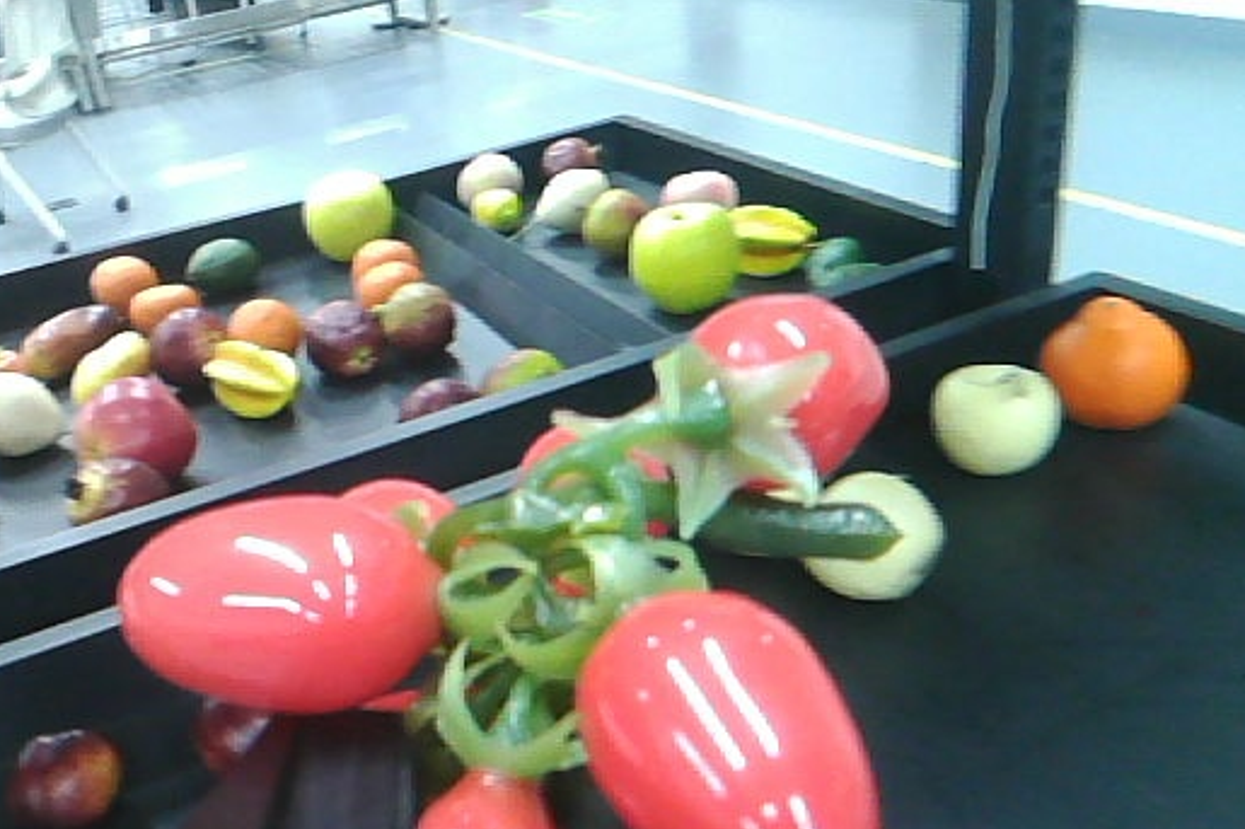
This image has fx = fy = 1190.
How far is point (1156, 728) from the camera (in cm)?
64.7
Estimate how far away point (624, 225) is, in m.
1.340
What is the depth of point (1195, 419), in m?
0.913
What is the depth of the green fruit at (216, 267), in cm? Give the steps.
Actual span: about 8.3 cm
Edge pixels: (187, 267), (257, 267)
Span in pixels = 257 - 187 = 70 px
Distance = focal length * actual span / span in pixels = 1190 * 8.3 / 70 = 141.1 cm
